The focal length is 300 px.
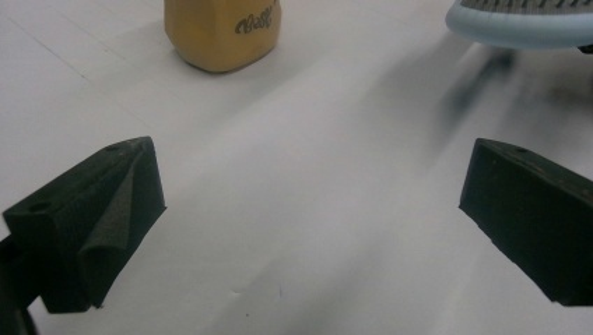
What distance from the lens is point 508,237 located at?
0.078 metres

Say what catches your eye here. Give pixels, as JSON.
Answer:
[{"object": "small tan cup", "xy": [223, 32]}]

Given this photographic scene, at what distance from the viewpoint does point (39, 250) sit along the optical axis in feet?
0.182

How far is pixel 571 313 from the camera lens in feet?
0.703

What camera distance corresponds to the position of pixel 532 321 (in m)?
0.210
